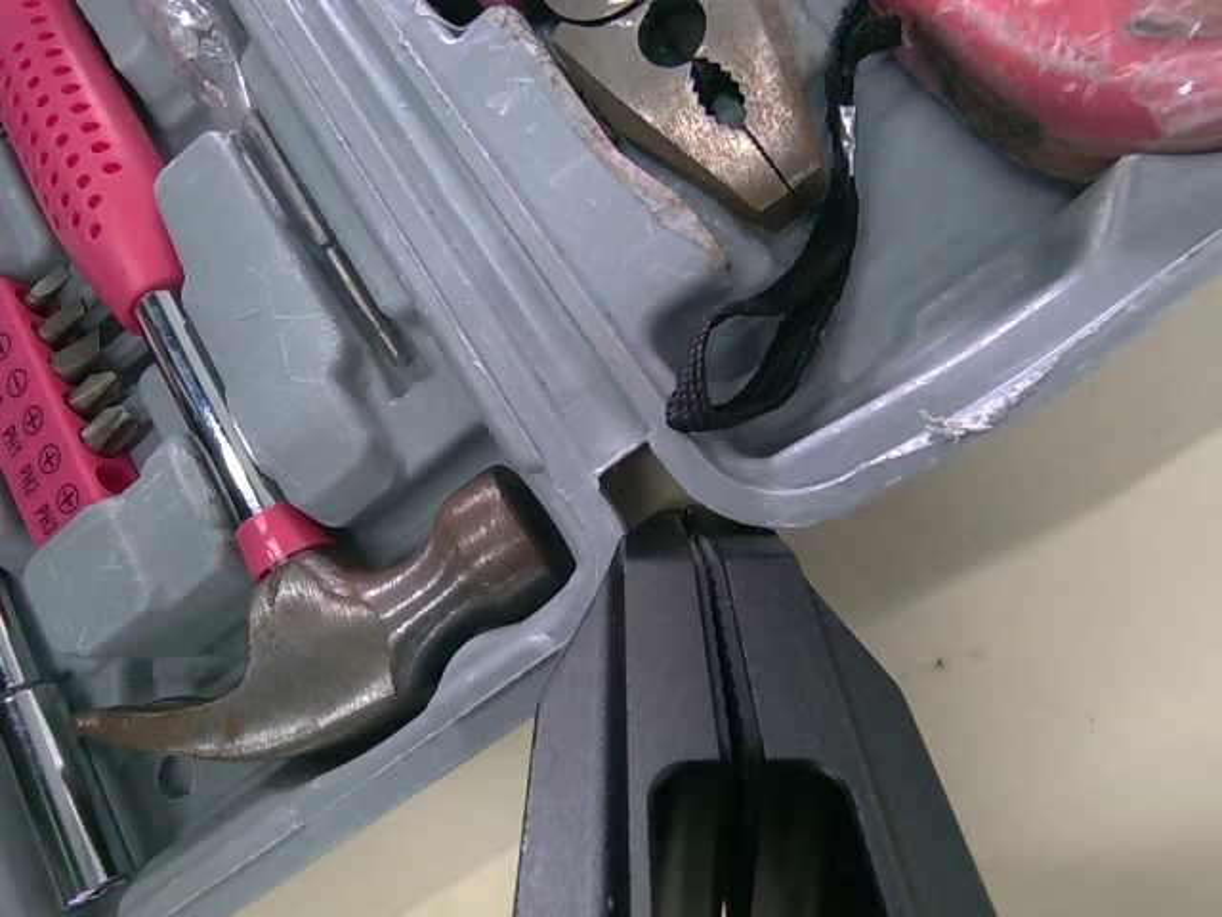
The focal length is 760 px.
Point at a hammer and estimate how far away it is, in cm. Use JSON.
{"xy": [361, 640], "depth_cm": 10.2}
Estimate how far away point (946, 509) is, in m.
0.097
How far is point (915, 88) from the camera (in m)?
0.094
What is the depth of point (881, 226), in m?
0.093
